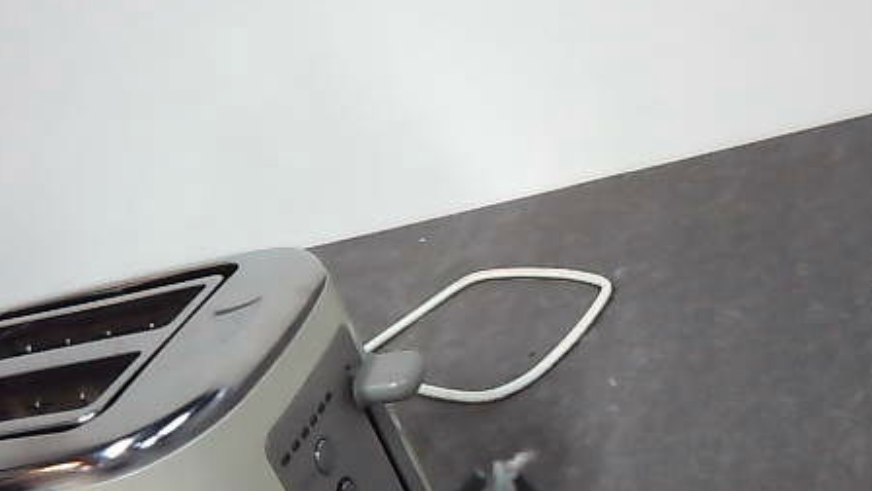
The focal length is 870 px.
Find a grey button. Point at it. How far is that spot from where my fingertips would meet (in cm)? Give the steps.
Where the fingertips would meet: at (511, 490), depth ≈ 13.4 cm
Grey button: at (384, 375), depth ≈ 36.8 cm
Forward = object depth - fingertip depth = 36.8 - 13.4 = 23.4 cm
Right of the fingertips ≈ -5.3 cm
Down from the fingertips ≈ -0.3 cm
Total distance = √(forward² + right² + down²) = √(23.4² + (-5.3)² + (-0.3)²) = 24.0 cm
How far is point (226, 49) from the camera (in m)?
0.807
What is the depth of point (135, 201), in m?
0.913
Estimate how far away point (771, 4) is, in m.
0.718
